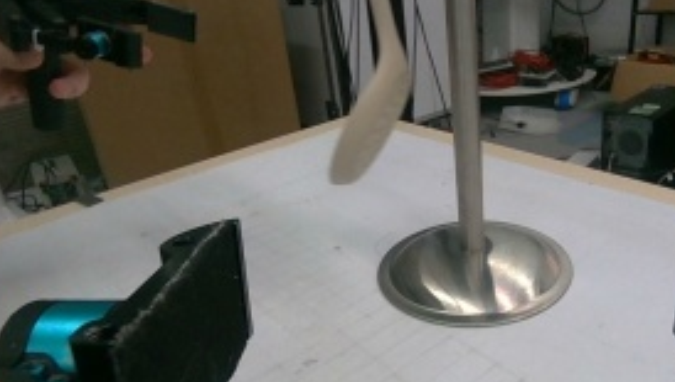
How much more remote from the camera is the surface at (341, 60) than the surface at (449, 274) in centimeters? Roughly is fine. Return JSON.
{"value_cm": 145}
Report the point-to-point distance between the surface at (18, 38) and the surface at (97, 220). Give it in centimeters. Roughly is fine. Return JSON.
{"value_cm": 28}
Let me know how far beyond the surface at (18, 38) the surface at (97, 220) sits along the viewing direction. Give it in centimeters. Roughly is fine. Return JSON.
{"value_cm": 24}
Can you tell me whether the surface at (203, 102) or the surface at (666, 338) is closer to the camera? Return JSON.
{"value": "surface at (666, 338)"}
Can you measure the surface at (126, 176) to the surface at (449, 274) in centimeters? Roughly is fine. Return JSON.
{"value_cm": 185}
what is distance between the surface at (666, 338) and the surface at (341, 60)
Give it in centimeters. Roughly is fine. Return JSON.
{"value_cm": 163}
Could you estimate how far the surface at (126, 176) is from the camera in centimeters? Roughly is fine. Return JSON.
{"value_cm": 204}
